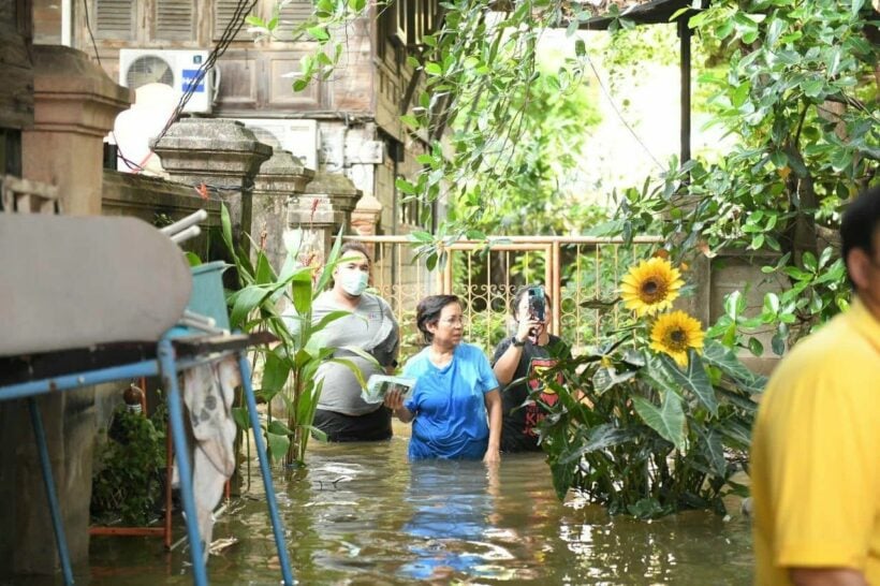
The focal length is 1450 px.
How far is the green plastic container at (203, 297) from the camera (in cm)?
562.5
